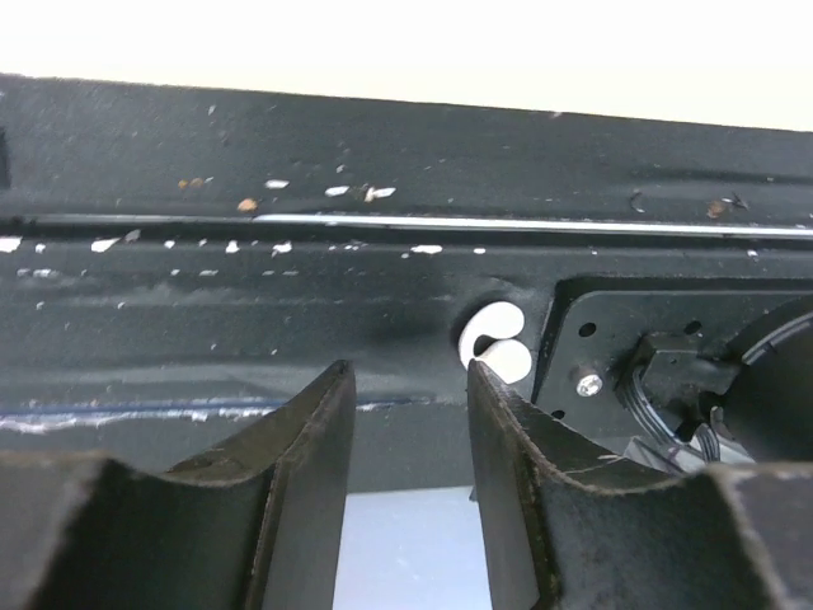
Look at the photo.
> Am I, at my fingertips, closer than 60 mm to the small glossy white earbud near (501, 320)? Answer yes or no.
Yes
